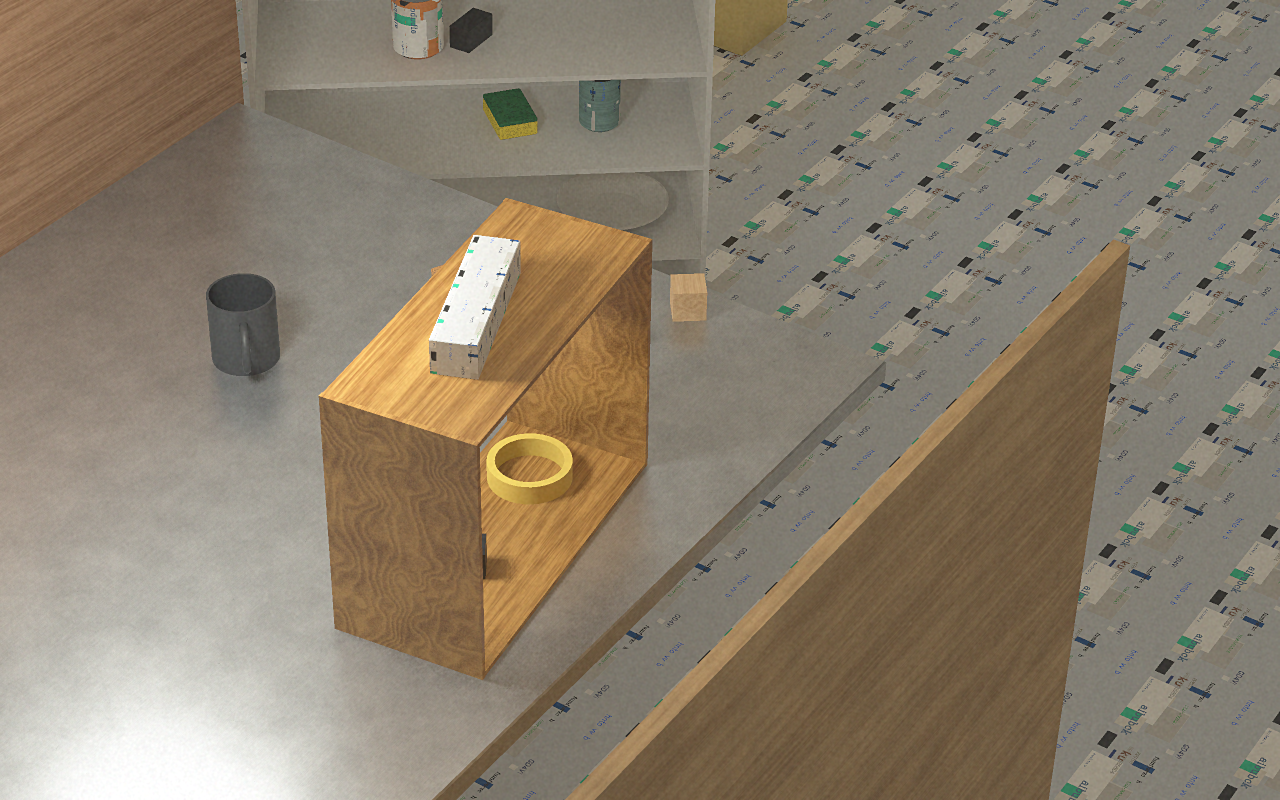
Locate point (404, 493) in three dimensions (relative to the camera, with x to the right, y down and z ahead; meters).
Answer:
(-0.228, 0.091, 2.724)

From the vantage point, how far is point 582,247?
2907mm

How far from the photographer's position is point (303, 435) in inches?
123.47

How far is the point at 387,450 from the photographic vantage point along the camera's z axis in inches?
106.31

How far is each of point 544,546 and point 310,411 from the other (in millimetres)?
359

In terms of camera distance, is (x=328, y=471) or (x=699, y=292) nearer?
(x=328, y=471)

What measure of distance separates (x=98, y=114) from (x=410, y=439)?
98.3 centimetres

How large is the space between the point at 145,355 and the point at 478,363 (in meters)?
0.678

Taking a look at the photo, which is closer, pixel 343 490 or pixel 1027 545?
pixel 343 490

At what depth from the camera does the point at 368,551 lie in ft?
9.167

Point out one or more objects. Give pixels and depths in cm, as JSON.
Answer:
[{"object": "block", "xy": [688, 297], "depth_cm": 329.9}, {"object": "box", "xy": [475, 307], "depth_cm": 274.9}]

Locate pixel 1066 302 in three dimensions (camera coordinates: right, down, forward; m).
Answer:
(0.441, -0.101, 2.904)

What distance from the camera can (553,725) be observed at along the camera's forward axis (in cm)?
371.1

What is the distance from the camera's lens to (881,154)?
15.852 ft

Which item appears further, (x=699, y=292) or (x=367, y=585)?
(x=699, y=292)

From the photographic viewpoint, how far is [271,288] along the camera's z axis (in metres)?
3.211

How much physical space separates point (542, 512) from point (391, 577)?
0.274 meters

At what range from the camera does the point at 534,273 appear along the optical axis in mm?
2869
